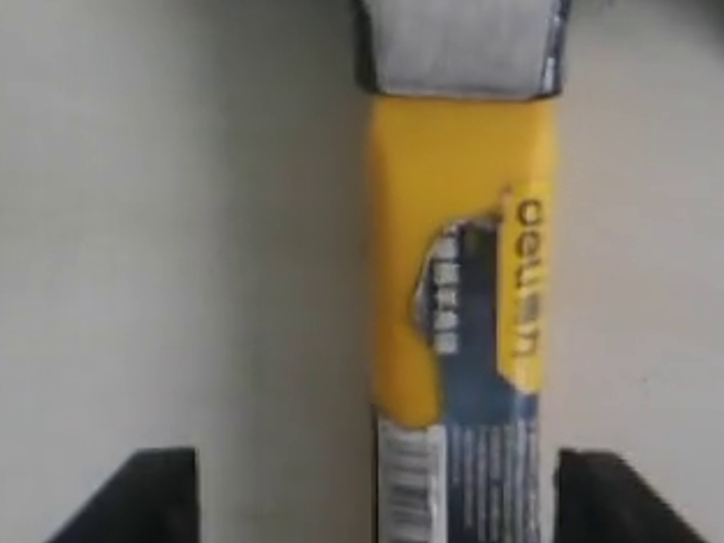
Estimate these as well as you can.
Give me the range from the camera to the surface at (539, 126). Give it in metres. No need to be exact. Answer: I'd estimate 0.14 m.
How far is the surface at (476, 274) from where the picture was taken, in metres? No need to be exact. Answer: I'd say 0.15 m.
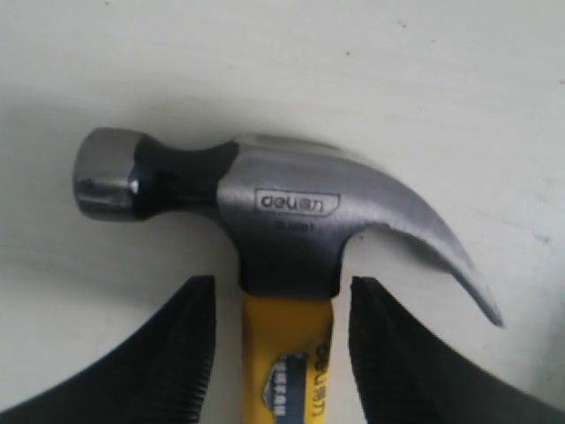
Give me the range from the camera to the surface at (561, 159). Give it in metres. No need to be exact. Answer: I'd estimate 0.12 m.
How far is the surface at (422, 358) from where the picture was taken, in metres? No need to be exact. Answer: I'd say 0.08 m.
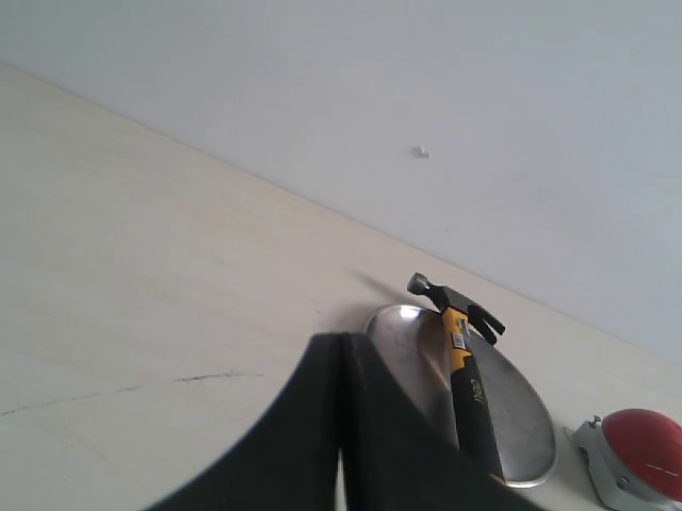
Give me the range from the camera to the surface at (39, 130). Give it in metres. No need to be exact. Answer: I'd estimate 0.53 m.
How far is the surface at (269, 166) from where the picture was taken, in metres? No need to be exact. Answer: I'd say 0.66 m.
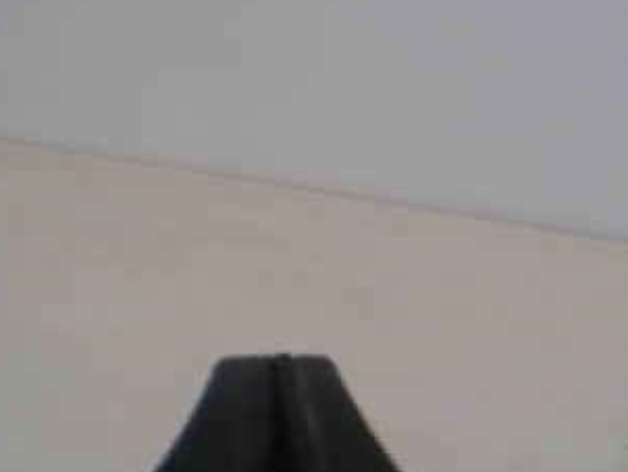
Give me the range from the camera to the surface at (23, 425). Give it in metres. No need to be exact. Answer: I'd estimate 0.46 m.
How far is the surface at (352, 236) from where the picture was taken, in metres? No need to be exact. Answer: I'd say 0.66 m.
